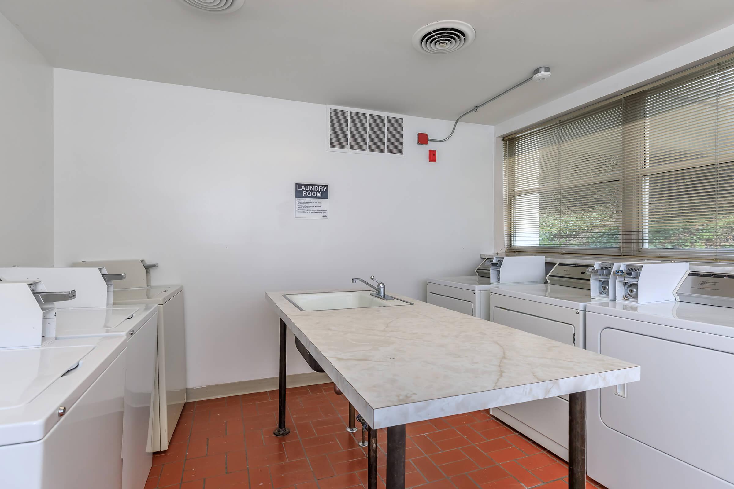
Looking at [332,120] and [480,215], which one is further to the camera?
[480,215]

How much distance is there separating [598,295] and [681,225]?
2.72 feet

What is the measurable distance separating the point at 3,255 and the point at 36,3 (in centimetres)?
140

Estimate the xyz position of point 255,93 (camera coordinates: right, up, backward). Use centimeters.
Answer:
(-96, 130, -325)

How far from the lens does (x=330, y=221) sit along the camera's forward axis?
11.5 feet

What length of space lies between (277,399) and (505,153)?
3.37m

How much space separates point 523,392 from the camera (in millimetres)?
945

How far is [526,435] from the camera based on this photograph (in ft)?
8.22

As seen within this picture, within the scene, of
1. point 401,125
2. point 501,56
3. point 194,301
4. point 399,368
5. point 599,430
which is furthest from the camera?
point 401,125

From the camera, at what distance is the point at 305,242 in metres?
3.43

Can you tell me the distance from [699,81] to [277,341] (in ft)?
11.8

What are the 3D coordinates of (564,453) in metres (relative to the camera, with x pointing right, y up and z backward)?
(1.14, -1.21, -2.18)

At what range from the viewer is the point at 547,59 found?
8.60 feet

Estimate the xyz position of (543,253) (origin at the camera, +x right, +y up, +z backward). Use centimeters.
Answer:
(168, -9, -361)

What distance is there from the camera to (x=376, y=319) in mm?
1762

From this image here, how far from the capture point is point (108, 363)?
1.26m

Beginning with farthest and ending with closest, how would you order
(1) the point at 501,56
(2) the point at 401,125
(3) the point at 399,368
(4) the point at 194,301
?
(2) the point at 401,125
(4) the point at 194,301
(1) the point at 501,56
(3) the point at 399,368

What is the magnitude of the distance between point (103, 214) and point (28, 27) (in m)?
1.24

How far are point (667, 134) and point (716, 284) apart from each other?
110 centimetres

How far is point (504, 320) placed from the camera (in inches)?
107

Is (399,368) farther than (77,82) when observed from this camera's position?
No

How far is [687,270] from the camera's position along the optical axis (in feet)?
7.09

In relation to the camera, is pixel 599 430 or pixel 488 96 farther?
pixel 488 96
